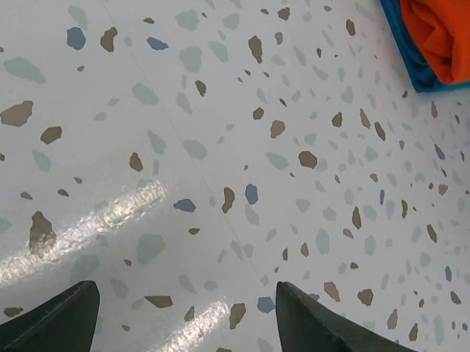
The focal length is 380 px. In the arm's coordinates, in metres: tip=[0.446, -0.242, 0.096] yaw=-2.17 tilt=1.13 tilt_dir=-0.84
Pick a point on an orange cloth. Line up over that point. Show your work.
Orange cloth: pixel (457, 29)
Going straight down, the gripper lands at: (127, 298)
Offset right in the picture ≈ 0.293 m
Offset up in the picture ≈ 0.257 m
Picture right, in the arm's axes = (cos(yaw), sin(yaw)) = (cos(-2.17), sin(-2.17)) = (-0.564, -0.826)
Picture up, in the arm's axes = (-sin(yaw), cos(yaw)) = (0.826, -0.564)
Move = offset right × picture right + offset up × picture up = 0.293 × (-0.564, -0.826) + 0.257 × (0.826, -0.564) = (0.047, -0.387) m
New position = tip + move = (0.446, -0.242) + (0.047, -0.387) = (0.493, -0.629) m
Distance to move = √(0.047² + (-0.387)²) = 0.390 m
Lined up already (within 0.02 m)? 0.390 ≥ 0.02, so no
